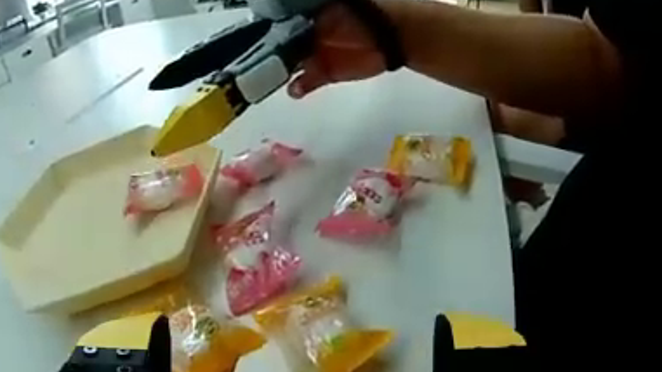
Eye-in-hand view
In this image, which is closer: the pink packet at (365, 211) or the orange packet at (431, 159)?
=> The pink packet is closer to the camera.
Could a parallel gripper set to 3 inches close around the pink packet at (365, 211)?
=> yep
